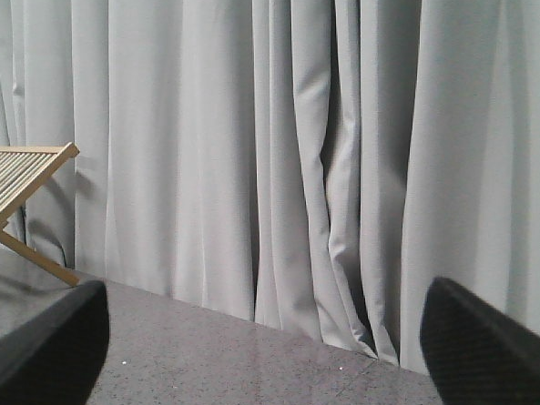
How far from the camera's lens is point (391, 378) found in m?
0.524

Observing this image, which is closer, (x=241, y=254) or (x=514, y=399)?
(x=514, y=399)

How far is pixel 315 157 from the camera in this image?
1.866ft

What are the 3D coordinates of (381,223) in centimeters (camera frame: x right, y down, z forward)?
(13.2, 2.5, 53.2)

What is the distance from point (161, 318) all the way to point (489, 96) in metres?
0.552

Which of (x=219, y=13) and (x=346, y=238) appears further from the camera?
(x=219, y=13)

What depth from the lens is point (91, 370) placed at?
0.303 ft

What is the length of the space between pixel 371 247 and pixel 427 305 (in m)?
0.446

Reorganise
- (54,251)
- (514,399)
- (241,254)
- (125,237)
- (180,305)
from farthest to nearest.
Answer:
(54,251)
(125,237)
(180,305)
(241,254)
(514,399)

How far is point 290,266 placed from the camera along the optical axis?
2.064 ft

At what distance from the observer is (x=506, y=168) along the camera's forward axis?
0.492 metres

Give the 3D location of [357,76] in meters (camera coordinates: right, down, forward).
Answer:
(0.106, -0.152, 0.536)

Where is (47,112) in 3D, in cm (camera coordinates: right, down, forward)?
(-47.3, -19.2, 95.4)

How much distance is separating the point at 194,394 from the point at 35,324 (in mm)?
442

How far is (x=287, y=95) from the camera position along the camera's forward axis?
0.597m

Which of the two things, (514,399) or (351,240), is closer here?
(514,399)

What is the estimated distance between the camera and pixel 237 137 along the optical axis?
682 mm

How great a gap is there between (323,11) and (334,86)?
9.5 cm

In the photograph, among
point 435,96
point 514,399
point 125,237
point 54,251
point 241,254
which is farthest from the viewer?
point 54,251

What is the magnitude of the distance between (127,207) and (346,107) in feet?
1.589

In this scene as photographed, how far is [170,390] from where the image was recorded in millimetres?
499

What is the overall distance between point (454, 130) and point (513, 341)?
45.4cm

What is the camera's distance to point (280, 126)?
602mm
